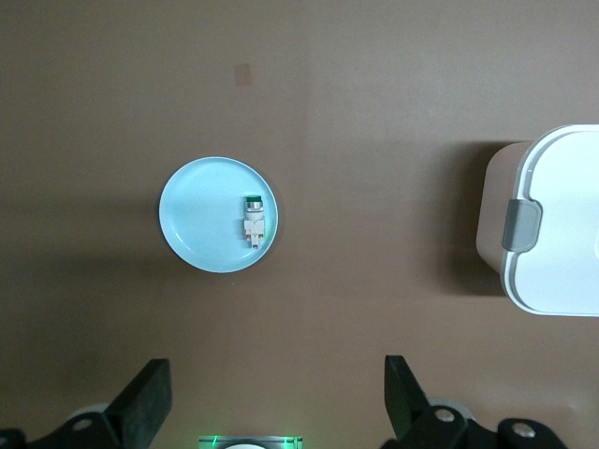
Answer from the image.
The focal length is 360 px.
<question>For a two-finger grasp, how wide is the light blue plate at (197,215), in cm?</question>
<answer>18.6 centimetres</answer>
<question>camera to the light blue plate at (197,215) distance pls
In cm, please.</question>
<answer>57.9 centimetres</answer>
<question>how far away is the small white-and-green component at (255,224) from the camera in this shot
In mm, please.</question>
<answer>551 millimetres</answer>
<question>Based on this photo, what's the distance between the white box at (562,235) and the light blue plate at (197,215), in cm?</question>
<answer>50.7 centimetres</answer>
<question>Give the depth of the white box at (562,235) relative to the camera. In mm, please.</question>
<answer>441 millimetres</answer>
